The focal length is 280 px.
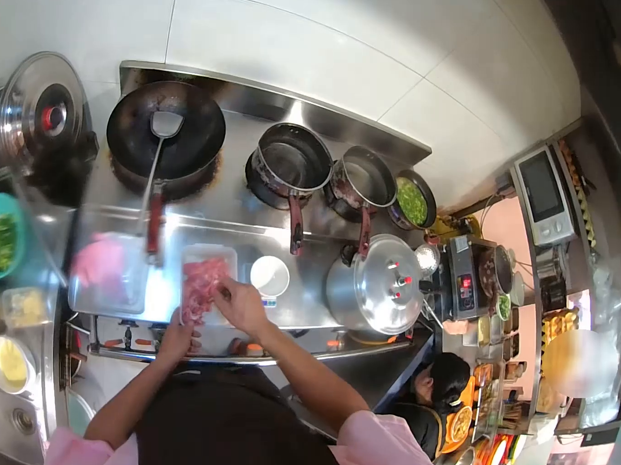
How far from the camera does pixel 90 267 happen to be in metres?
0.565

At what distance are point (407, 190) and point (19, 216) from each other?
136.2 cm

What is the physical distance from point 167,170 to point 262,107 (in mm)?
406

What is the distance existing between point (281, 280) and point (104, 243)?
511 millimetres

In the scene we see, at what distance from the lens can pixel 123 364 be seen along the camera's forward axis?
1.036 m

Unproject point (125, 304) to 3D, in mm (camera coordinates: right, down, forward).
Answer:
(-475, 193, 595)

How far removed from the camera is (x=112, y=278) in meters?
0.591

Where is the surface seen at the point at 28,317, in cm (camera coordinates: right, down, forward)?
(-69.2, 22.6, 40.1)

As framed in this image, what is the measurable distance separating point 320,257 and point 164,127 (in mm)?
635

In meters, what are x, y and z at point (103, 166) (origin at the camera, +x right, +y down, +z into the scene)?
(-0.566, -0.188, 0.603)

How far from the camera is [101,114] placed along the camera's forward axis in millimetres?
760

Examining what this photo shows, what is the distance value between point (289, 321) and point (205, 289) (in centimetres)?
39.3

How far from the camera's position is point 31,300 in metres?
0.421

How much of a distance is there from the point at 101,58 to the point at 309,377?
3.662 ft

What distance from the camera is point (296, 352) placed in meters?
0.460

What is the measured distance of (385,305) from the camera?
0.773 metres

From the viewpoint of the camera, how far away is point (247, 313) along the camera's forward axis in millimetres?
493

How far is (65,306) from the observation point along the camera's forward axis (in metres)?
0.510
